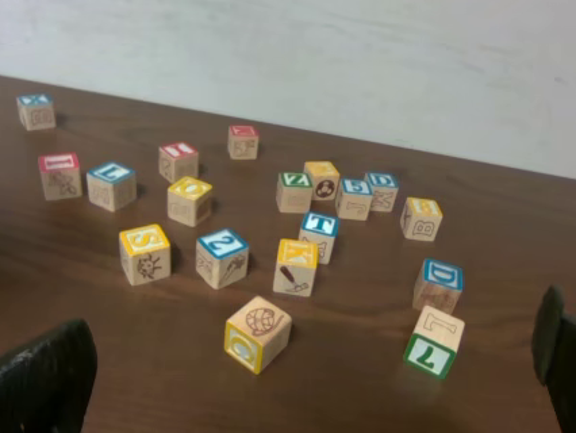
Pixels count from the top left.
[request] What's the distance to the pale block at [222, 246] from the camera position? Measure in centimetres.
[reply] That's 32.9 centimetres.
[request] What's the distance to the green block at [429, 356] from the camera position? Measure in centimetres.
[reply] That's 29.4 centimetres.
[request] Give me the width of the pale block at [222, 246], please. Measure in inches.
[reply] About 1.5 inches, judging by the image.
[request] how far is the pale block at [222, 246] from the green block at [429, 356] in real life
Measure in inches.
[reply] About 6.5 inches, straight-line.
